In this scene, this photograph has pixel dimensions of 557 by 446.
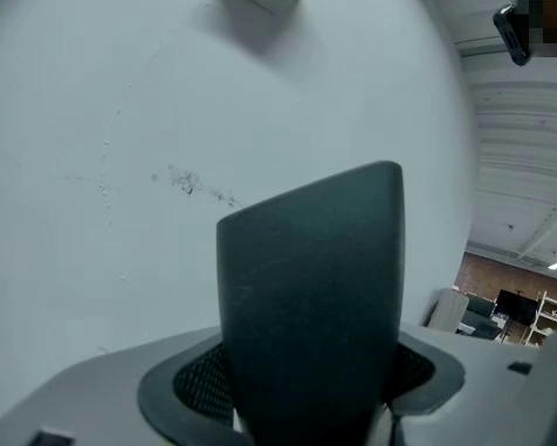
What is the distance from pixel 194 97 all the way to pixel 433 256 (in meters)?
0.82

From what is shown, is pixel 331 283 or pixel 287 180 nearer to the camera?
pixel 331 283

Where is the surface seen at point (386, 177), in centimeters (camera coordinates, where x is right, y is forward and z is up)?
(3.9, 5.7, 1.8)

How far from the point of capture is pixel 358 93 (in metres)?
0.23

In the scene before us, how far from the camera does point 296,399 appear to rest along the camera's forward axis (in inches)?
2.43

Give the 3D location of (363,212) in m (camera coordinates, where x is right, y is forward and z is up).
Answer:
(0.030, 0.058, 0.004)

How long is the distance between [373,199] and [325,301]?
4.2 cm

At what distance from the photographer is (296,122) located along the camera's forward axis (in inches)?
7.63

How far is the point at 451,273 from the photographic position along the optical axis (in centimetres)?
83.3

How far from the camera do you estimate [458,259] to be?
929 millimetres

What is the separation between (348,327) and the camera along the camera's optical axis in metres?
0.06

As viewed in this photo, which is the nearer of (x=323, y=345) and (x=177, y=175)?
(x=323, y=345)

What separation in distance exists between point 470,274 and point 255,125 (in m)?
7.25

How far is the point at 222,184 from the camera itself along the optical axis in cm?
17.0

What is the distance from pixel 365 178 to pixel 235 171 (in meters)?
0.14

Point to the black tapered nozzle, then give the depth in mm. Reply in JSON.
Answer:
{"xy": [309, 317], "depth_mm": 63}

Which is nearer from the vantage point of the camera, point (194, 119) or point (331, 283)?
point (331, 283)

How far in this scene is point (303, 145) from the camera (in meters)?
0.20
